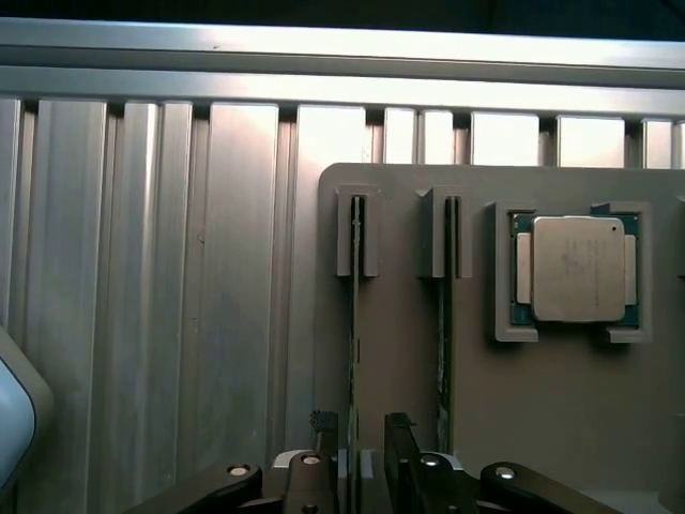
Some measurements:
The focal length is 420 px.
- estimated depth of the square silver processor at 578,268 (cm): 16.8
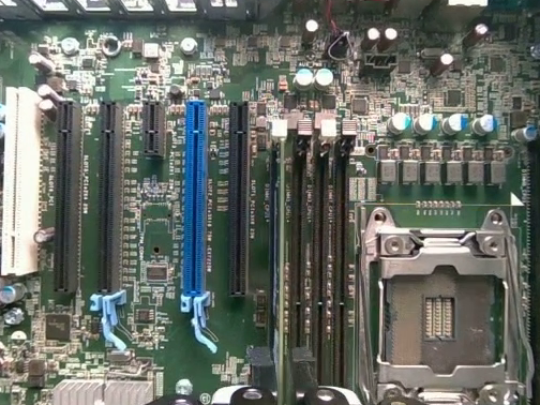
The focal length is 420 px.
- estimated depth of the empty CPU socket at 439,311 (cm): 20.2
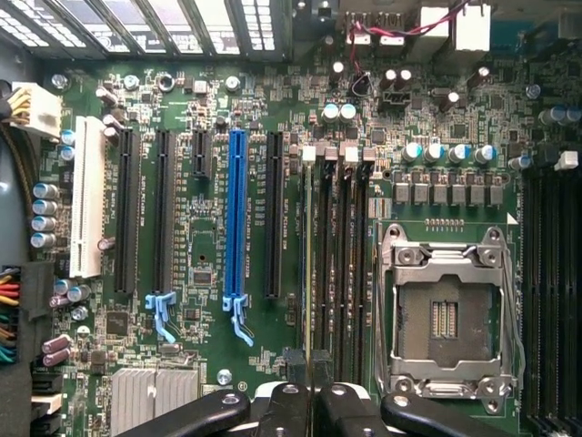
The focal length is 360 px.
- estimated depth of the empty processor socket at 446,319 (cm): 19.7
